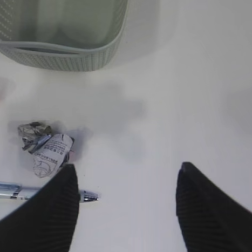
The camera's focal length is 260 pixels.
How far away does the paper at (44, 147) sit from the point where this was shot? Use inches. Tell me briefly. The paper at (44, 147) appears at a camera distance of 11.7 inches.
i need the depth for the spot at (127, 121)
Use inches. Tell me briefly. The depth of the spot at (127, 121) is 13.1 inches.
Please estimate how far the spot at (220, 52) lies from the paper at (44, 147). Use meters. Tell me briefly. The straight-line distance between the spot at (220, 52) and the paper at (44, 147) is 0.260 meters.
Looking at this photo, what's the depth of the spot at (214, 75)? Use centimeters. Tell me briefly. In this image, the depth of the spot at (214, 75) is roughly 35.2 centimeters.
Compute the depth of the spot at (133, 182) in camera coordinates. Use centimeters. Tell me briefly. The z-distance from the camera to the spot at (133, 182) is 32.0 centimeters.
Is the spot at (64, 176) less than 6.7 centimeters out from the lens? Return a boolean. false
